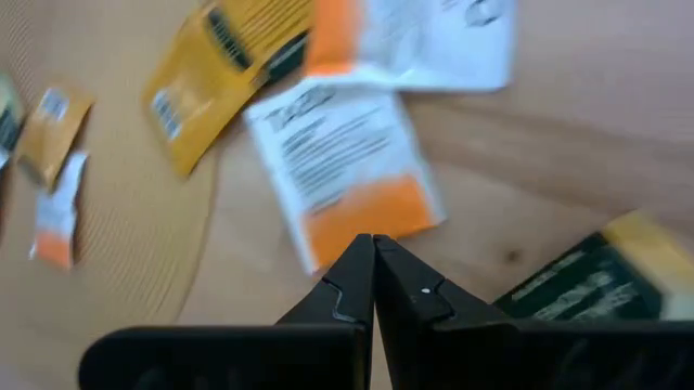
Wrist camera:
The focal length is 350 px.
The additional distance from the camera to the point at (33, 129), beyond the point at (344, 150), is 131 mm.
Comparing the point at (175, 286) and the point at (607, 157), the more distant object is the point at (175, 286).
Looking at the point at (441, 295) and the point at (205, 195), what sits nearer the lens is the point at (441, 295).
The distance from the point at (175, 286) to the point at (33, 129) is 199 mm.
